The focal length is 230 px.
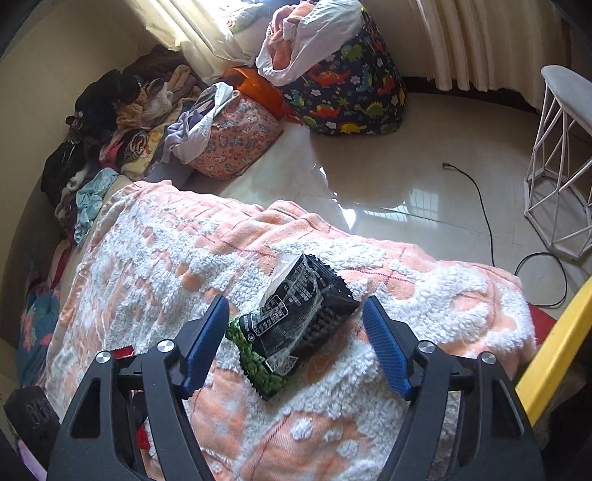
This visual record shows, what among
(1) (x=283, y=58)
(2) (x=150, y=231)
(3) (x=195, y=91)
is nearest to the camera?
(2) (x=150, y=231)

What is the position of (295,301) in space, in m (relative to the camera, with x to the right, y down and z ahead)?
(0.000, 0.031, 0.115)

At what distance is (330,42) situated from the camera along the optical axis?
1.751ft

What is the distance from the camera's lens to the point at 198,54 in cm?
102.7

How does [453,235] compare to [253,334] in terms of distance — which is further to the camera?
[453,235]

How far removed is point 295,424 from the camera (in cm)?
8.8

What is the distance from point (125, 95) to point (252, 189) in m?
1.052

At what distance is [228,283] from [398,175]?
76.9cm

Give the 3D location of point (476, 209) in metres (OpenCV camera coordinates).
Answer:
(0.564, -0.098, 0.565)

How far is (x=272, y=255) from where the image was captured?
0.162 meters

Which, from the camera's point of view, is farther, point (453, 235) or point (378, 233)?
point (378, 233)

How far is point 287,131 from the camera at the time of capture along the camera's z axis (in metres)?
1.211

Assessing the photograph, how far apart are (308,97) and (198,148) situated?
56.8 centimetres

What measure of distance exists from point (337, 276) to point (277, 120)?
4.406 feet

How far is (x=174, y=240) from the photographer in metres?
0.223

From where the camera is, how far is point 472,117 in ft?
2.223

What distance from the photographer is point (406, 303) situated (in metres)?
0.108

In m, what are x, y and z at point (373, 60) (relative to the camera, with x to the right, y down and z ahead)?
(0.272, -0.632, 0.607)

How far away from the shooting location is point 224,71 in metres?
1.126

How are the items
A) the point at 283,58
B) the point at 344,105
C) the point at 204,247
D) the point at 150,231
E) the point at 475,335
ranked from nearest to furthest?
1. the point at 475,335
2. the point at 204,247
3. the point at 150,231
4. the point at 283,58
5. the point at 344,105

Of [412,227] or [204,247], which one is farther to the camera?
[412,227]

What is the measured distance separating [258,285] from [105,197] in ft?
4.057

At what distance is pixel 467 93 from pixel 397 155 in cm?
53.3
